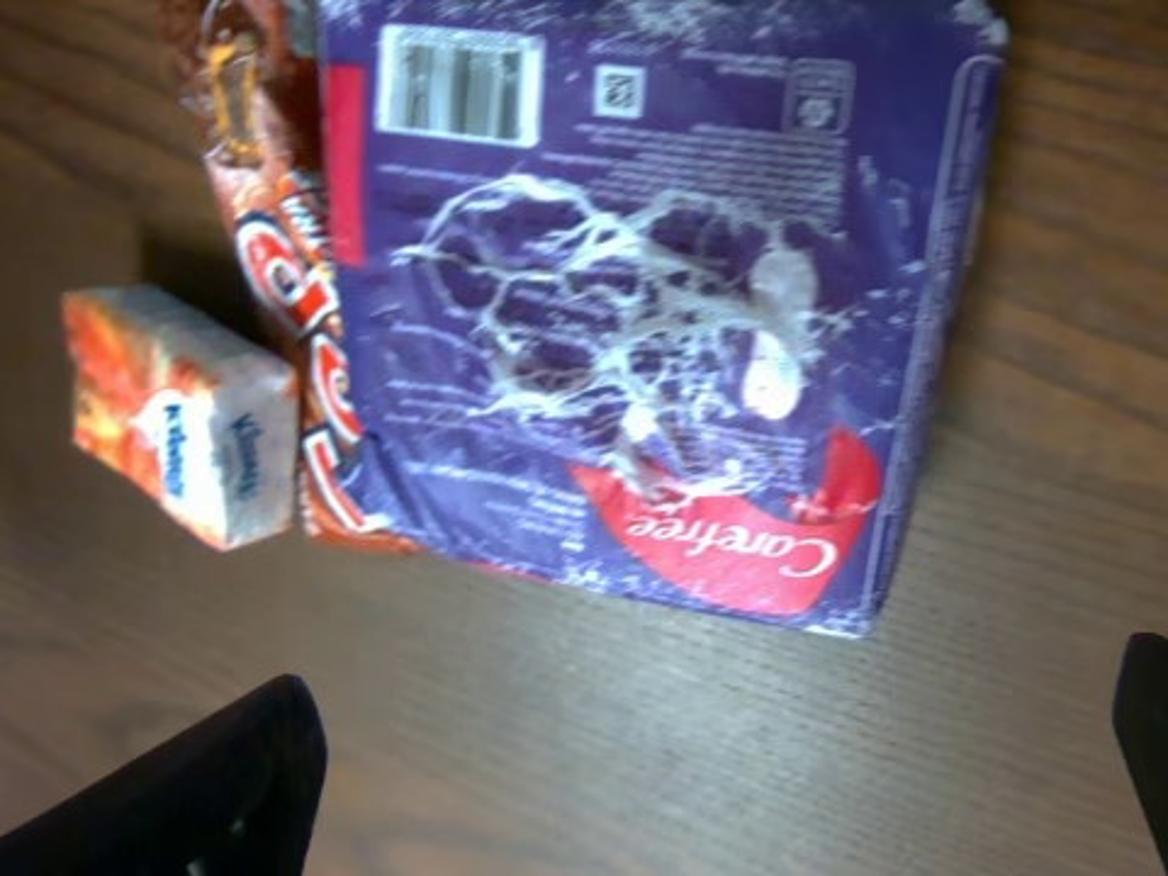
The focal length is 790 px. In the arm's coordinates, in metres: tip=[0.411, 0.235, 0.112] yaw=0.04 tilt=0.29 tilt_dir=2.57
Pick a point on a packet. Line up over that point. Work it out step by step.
Packet: pixel (183, 392)
Spot straight below the gripper: (772, 535)
Error right in the picture: about -0.153 m
Error up in the picture: about 0.017 m
Picture right, in the arm's axes = (cos(yaw), sin(yaw)) = (cos(0.04), sin(0.04)) = (0.999, 0.040)
Picture up, in the arm's axes = (-sin(yaw), cos(yaw)) = (-0.040, 0.999)
Move = error right * picture right + error up * picture up = -0.153 * (0.999, 0.040) + 0.017 * (-0.040, 0.999) = (-0.154, 0.011) m
New position = tip + move = (0.411, 0.235) + (-0.154, 0.011) = (0.257, 0.246) m
Distance to move = sqrt((-0.154)^2 + 0.011^2) = 0.154 m
Already lined up (within 0.02 m)? 0.154 >= 0.02, so no
